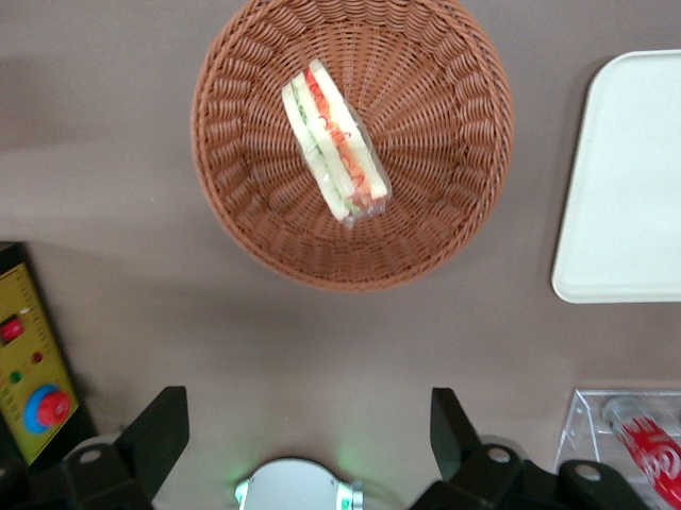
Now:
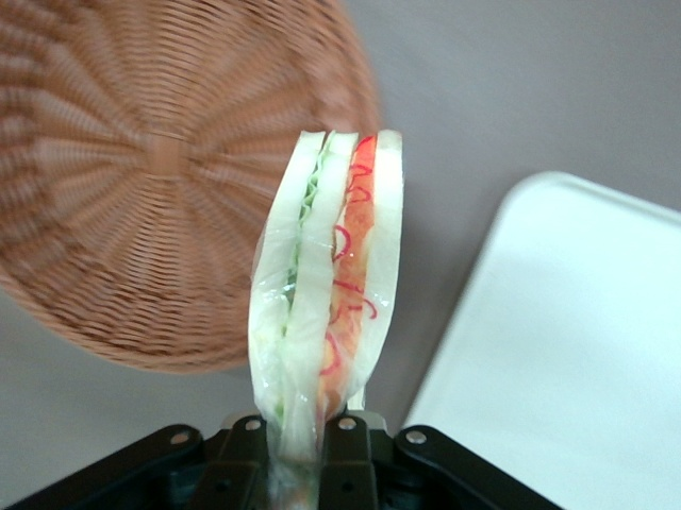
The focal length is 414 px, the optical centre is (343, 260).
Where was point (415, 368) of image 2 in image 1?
[551, 226]
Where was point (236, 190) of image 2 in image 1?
[401, 151]
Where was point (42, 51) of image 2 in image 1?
[245, 108]
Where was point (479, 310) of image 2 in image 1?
[588, 170]
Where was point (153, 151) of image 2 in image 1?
hidden
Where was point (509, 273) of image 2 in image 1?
[604, 137]
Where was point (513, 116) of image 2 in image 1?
[582, 24]
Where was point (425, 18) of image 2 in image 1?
out of view
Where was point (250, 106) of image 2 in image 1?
[397, 91]
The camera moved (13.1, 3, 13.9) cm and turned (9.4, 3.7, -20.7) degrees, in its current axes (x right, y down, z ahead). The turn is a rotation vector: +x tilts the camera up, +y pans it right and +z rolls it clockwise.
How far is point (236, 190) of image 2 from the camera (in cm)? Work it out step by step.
Same point in image 1: (401, 151)
Lens distortion: small
Corrected for the turn = (401, 151) rotated by (-9.4, -3.7, 20.7) degrees = (395, 242)
Parallax in x = 395 - 236 = 159 px
Pixels from centre = 395 - 343 = 52 px
Depth = (focal length · move right - pixels from centre · move ahead) / parallax = (414 · 13.1 - 52 · 13.9) / 159 = (5423.4 - 722.8) / 159 = 4700.6 / 159 = 29.6 cm
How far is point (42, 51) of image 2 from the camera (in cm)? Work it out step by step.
Same point in image 1: (245, 108)
Lens distortion: small
Corrected for the turn = (245, 108) rotated by (-9.4, -3.7, 20.7) degrees = (269, 151)
Parallax in x = 269 - 42 = 227 px
Pixels from centre = 269 - 343 = -74 px
Depth = (focal length · move right - pixels from centre · move ahead) / parallax = (414 · 13.1 - (-74) · 13.9) / 227 = (5423.4 - (-1028.6)) / 227 = 6452 / 227 = 28.4 cm
